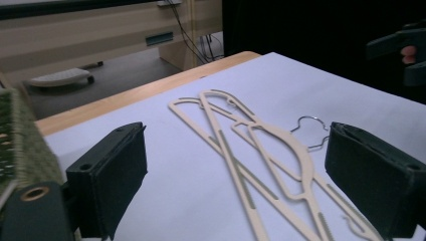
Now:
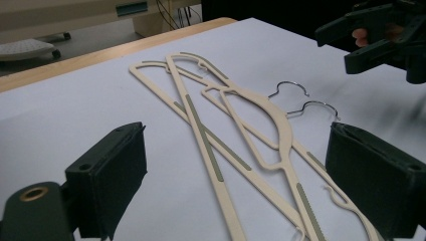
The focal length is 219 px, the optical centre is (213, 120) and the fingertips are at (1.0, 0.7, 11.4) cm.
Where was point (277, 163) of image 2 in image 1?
[301, 193]
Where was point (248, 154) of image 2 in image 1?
[275, 184]
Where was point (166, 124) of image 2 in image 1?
[203, 156]
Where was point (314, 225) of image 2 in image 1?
out of view
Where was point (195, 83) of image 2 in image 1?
[225, 118]
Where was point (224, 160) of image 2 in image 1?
[255, 189]
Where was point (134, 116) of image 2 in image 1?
[174, 149]
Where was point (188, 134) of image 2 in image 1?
[222, 165]
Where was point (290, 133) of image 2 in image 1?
[311, 166]
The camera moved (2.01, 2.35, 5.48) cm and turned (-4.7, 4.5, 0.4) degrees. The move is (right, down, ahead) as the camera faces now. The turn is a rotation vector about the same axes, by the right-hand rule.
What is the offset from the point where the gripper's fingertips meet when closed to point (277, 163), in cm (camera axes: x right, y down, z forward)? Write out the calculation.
Same point in image 1: (301, 193)
Lens distortion: small
Corrected for the turn = (301, 193) rotated by (4.7, -4.5, -0.4) degrees = (280, 171)
Disparity in y = 171 - 163 = 8 px, too small to triangulate
Estimated depth ~ 25.1 cm
Right of the camera = (x - centre x) * depth / focal length = (277 - 213) * 25.1 / 219 = 7.3 cm
Down from the camera = (y - centre y) * depth / focal length = (163 - 120) * 25.1 / 219 = 4.9 cm
Offset = (right, down, depth) - fingertips = (7.3, 4.9, 25.1) - (1.0, 0.7, 11.4) = (6.3, 4.2, 13.7) cm
If I closed now, would that point be between the fingertips? no
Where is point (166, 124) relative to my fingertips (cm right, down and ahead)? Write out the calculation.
Same point in image 1: (203, 156)
Lens distortion: small
Corrected for the turn = (203, 156) rotated by (4.7, -4.5, -0.4) degrees = (186, 138)
Disparity in x = 186 - 166 = 20 px
Pixels from centre = 186 - 213 = -27 px
Depth = (focal length * move right - pixels from centre * move ahead) / disparity = (219 * 2.01 - (-27) * 5.48) / 20 = (440.19 - (-147.96)) / 20 = 588.15 / 20 = 29.4 cm
Right of the camera = (x - centre x) * depth / focal length = (166 - 213) * 29.4 / 219 = -6.3 cm
Down from the camera = (y - centre y) * depth / focal length = (124 - 120) * 29.4 / 219 = 0.5 cm
Offset = (right, down, depth) - fingertips = (-6.3, 0.5, 29.4) - (1.0, 0.7, 11.4) = (-7.3, -0.2, 18.0) cm
If I closed now, would that point be between the fingertips? no
